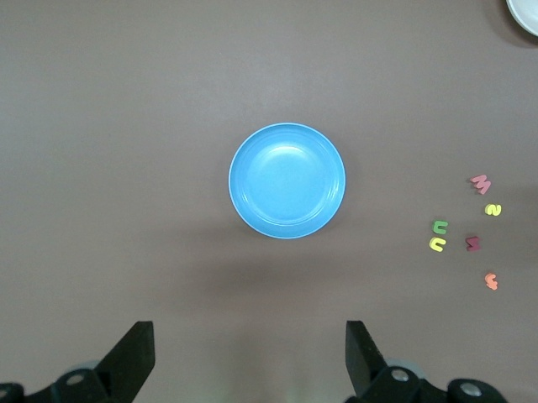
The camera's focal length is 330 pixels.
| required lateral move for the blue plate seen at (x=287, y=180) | Right |
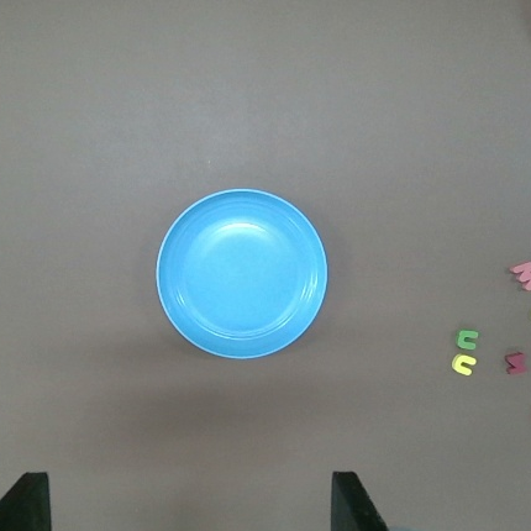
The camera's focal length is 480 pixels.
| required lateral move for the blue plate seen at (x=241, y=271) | Right |
